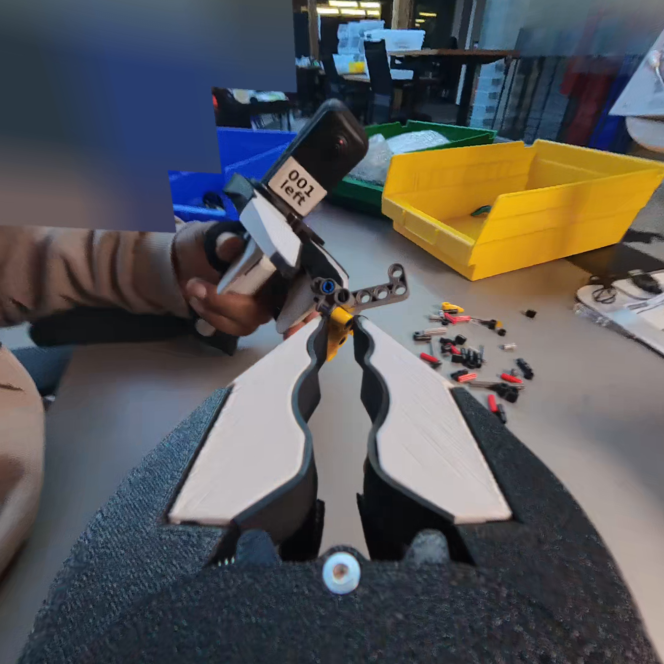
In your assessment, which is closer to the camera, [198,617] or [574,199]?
[198,617]

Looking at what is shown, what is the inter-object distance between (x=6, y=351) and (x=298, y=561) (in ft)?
0.764

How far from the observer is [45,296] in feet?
1.046

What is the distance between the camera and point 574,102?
4156 millimetres

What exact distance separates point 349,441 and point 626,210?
47.9 cm

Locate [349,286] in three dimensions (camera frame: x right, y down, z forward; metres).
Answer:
(0.023, -0.051, 0.408)

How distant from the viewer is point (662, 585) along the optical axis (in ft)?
0.508

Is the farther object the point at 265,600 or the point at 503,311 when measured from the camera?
the point at 503,311

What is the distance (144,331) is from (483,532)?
345 millimetres

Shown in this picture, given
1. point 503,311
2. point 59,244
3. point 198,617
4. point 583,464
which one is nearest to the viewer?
point 198,617

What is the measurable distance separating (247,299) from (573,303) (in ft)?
1.129

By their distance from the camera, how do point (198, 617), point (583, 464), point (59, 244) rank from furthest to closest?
point (59, 244) > point (583, 464) > point (198, 617)

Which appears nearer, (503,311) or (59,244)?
(59,244)

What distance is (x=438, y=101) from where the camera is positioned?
4816 millimetres

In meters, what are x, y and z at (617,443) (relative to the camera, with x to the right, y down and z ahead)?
(0.198, 0.078, 0.221)

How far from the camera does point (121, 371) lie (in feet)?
0.995

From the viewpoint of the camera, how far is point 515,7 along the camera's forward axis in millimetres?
4503

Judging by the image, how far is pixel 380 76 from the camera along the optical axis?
125.33 inches

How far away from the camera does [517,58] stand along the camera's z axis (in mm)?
4648

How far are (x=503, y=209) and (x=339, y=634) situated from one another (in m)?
0.389

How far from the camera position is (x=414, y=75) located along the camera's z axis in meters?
3.390

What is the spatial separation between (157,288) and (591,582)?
331mm

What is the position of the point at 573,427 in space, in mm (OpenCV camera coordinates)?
(176, 70, 235)
